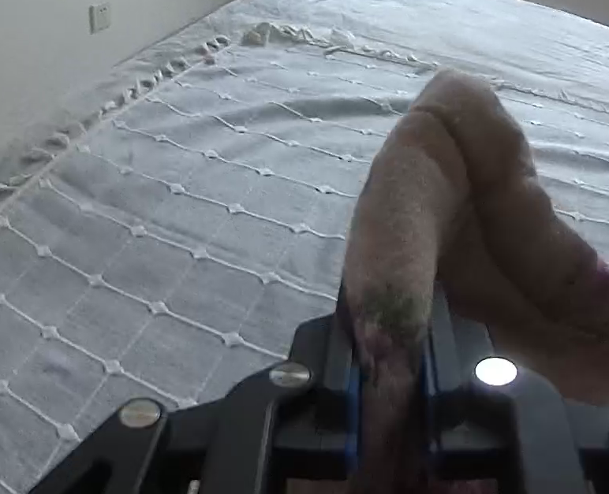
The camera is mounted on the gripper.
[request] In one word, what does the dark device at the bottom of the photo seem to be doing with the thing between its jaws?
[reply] Gripping
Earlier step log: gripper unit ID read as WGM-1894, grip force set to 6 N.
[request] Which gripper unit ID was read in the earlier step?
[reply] WGM-1894
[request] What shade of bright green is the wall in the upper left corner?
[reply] The wall isn't green; it is a pale off-white.
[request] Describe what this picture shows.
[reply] A dark gripper with round metal fasteners closes around a brownish, skin-like bent shape above a pale grey bedspread with raised white lines, beside a light wall.
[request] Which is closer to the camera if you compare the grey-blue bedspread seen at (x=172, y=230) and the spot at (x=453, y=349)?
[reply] the spot at (x=453, y=349)
